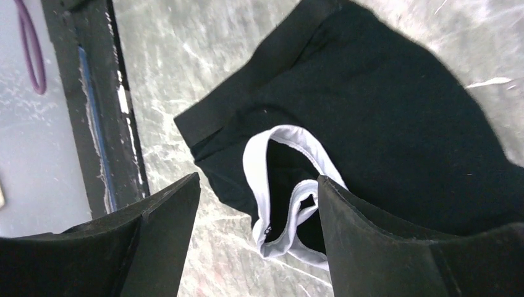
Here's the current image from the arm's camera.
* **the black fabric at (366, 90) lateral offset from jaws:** 6.6 cm to the right
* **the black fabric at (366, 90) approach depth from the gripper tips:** 4.9 cm
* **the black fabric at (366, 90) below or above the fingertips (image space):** above
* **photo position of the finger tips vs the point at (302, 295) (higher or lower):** higher
